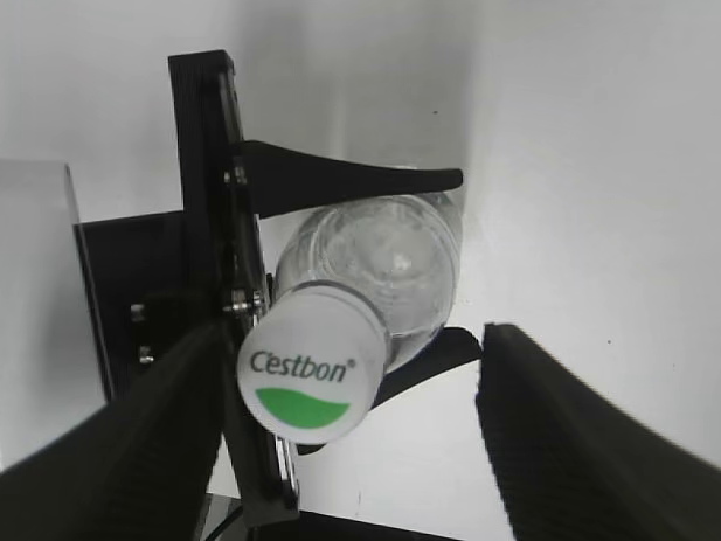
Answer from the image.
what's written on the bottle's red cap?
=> the cap is white, and it says c'estbon
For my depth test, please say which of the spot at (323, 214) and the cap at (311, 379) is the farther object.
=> The spot at (323, 214) is more distant.
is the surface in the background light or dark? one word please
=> light
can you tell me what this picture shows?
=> a clear plastic bottle with a white cap sits between the black fingers of a gripper, over a pale surface.
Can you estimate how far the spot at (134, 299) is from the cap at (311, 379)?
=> Around 6.4 centimeters, point to point.
